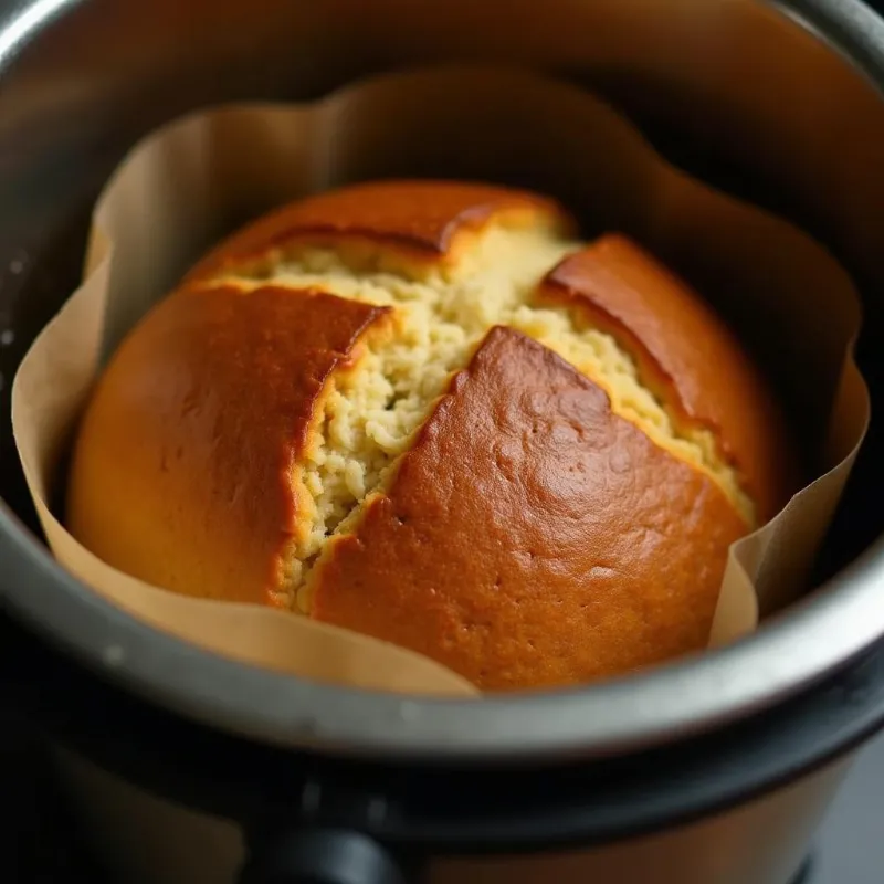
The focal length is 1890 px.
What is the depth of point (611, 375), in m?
0.456
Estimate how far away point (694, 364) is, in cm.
46.7
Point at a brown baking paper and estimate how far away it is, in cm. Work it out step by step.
Location: (476, 147)
Edges: (65, 306), (854, 313)
Size in pixels = sqrt((854 - 65)**2 + (313 - 306)**2) = 789 px
Actual size ~ 22.2 cm
Depth = focal length * actual size / size in pixels = 1890 * 22.2 / 789 = 53.2 cm
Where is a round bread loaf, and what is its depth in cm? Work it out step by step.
Location: (438, 435)
Edges: (95, 397), (791, 474)
Size in pixels = sqrt((791 - 95)**2 + (474 - 397)**2) = 700 px
Actual size ~ 16.3 cm
Depth = focal length * actual size / size in pixels = 1890 * 16.3 / 700 = 44.0 cm
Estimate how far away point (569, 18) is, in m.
0.537
